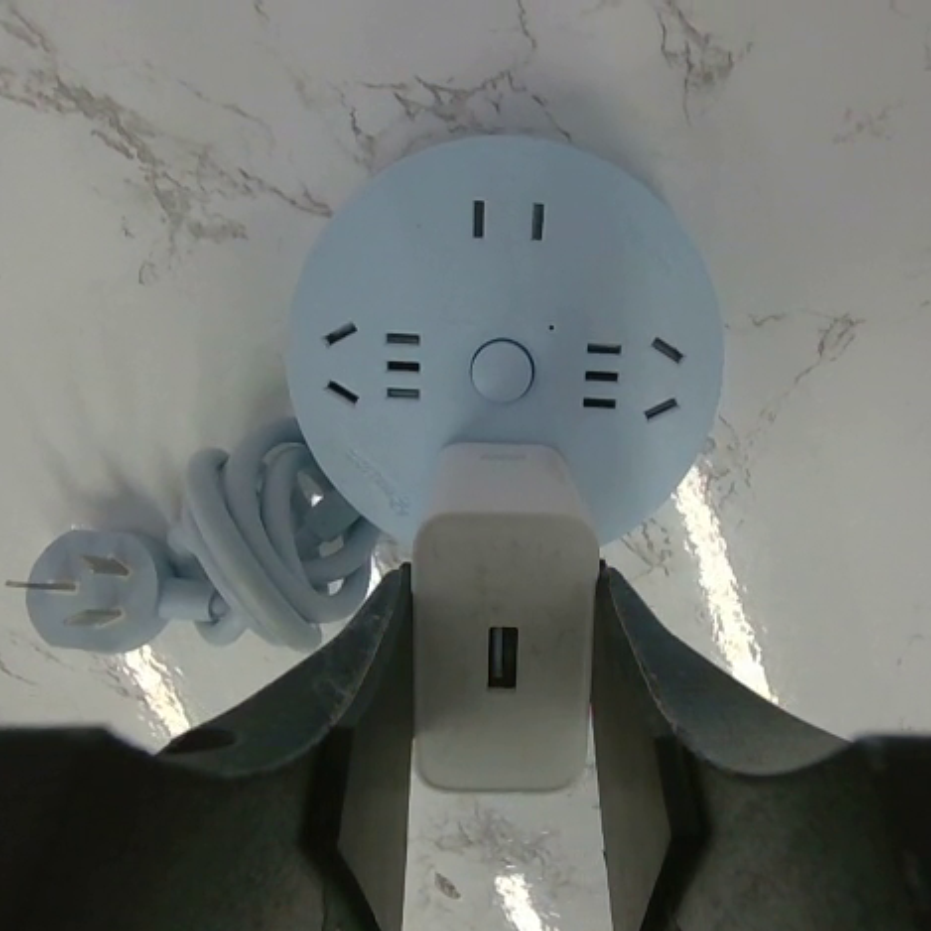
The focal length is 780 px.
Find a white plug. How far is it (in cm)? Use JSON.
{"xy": [505, 544], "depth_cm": 13.0}
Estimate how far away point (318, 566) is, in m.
0.198
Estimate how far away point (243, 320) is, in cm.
20.8
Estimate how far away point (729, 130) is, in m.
0.185
